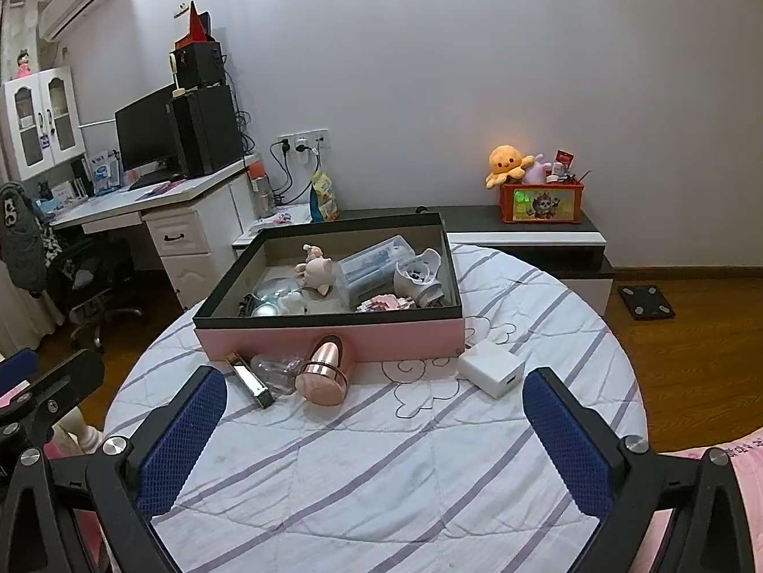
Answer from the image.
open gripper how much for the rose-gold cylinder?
approx. 4.2 cm

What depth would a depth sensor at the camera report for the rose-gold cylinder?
approx. 28.7 cm

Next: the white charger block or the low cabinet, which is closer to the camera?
the white charger block

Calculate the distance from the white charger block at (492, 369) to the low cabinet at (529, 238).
approx. 102.0 cm

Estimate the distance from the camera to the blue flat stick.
approx. 31.3 cm

